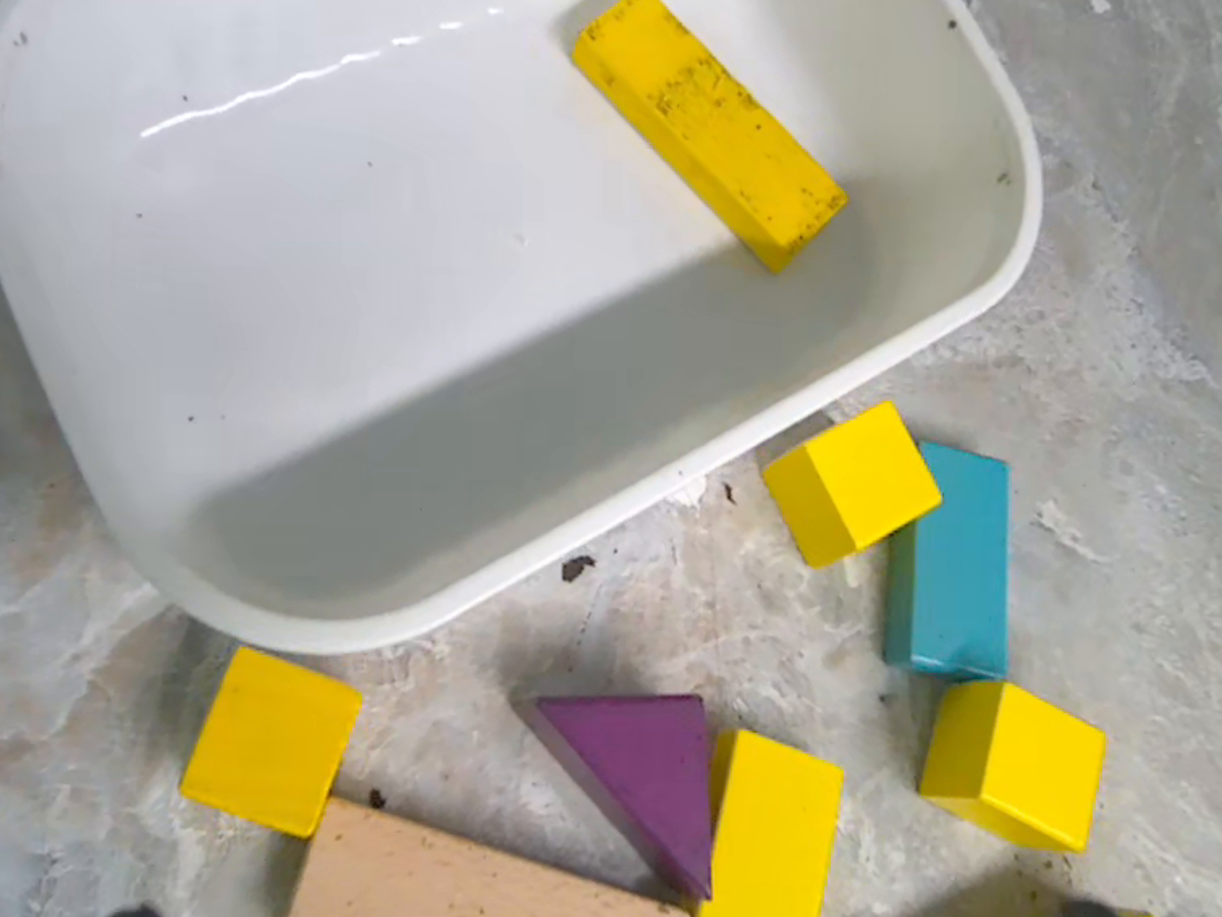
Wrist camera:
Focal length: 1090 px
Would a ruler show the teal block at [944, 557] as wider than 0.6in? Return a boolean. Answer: True
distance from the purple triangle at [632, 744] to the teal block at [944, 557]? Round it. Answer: 4in
